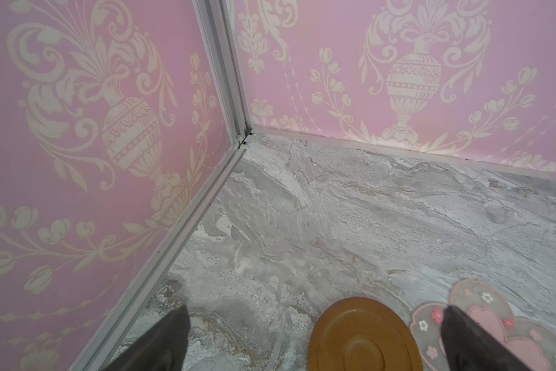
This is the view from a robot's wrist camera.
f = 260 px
> What's the left-right and up-down distance between where the gripper is pointing and the flower-shaped coaster at pixel x=530, y=341? Use mm. Reply in plain English.
Lining the jaws up with the flower-shaped coaster at pixel x=530, y=341 requires a translation of 220 millimetres right and 176 millimetres down.
> Is the fingertip distance to the brown wooden disc at pixel x=365, y=367 shorter than 500 millimetres?
yes
> What's the approach distance from the fingertips to the flower-shaped coaster at pixel x=530, y=341? Use mm. Reply in plain English.
The forward distance from the fingertips along the gripper's pointing direction to the flower-shaped coaster at pixel x=530, y=341 is 101 millimetres.
